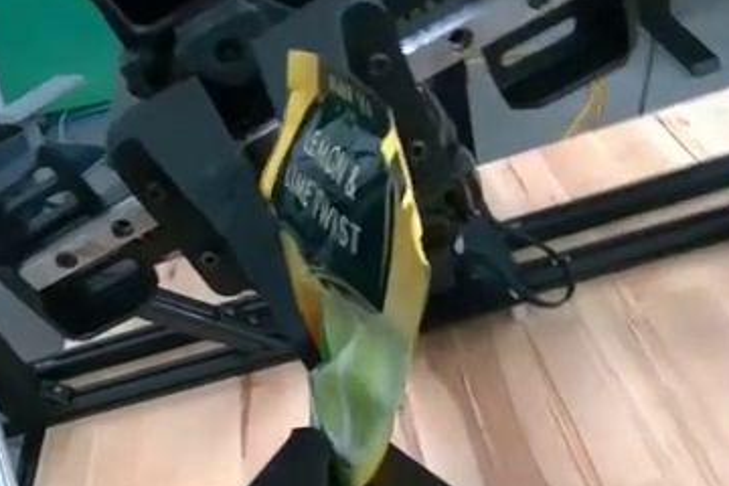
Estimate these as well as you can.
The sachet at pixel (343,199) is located 41 millimeters from the end effector's fingertips.
